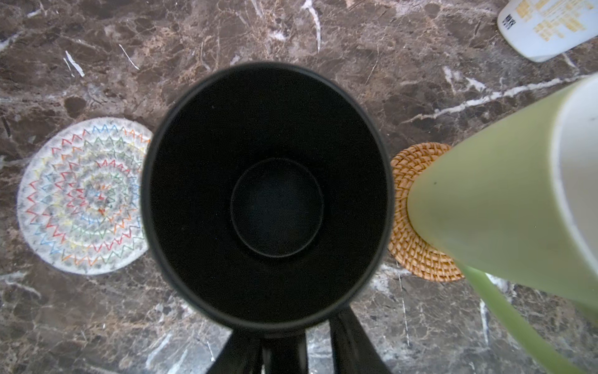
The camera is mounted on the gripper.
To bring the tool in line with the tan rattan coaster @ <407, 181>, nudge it right.
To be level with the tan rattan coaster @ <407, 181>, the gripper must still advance 95 mm.
